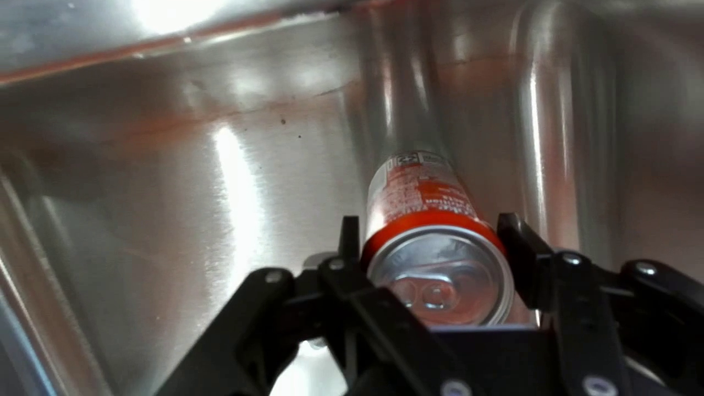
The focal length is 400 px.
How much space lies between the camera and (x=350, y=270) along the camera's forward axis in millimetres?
122

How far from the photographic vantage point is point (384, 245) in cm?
13.7

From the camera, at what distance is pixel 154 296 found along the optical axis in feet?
0.95

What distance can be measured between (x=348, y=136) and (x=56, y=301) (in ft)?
0.77

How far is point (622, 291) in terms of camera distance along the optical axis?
0.380 feet

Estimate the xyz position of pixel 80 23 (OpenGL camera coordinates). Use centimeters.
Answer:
(-14.8, 9.5, -21.7)

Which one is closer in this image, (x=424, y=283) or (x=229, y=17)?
(x=424, y=283)

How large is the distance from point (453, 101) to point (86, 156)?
0.759 ft

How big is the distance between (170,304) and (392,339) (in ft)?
0.83

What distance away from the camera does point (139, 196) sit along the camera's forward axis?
0.871ft

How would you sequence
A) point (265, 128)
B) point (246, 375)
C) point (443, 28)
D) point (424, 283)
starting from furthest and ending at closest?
1. point (265, 128)
2. point (443, 28)
3. point (424, 283)
4. point (246, 375)

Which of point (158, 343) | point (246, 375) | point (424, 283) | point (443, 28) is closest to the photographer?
point (246, 375)

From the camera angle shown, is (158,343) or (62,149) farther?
(158,343)

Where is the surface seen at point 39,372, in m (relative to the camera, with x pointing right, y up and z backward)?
(-0.221, -0.121, -0.283)

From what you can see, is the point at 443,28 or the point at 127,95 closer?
the point at 443,28

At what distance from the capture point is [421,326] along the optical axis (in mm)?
90

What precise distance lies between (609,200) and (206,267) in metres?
0.25

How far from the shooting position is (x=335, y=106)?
0.23m

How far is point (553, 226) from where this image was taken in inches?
9.17

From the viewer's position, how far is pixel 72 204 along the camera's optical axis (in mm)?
271

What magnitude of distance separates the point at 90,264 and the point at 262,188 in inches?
5.59

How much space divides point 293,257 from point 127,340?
152 mm

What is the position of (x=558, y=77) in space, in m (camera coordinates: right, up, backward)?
(0.105, 0.064, -0.209)
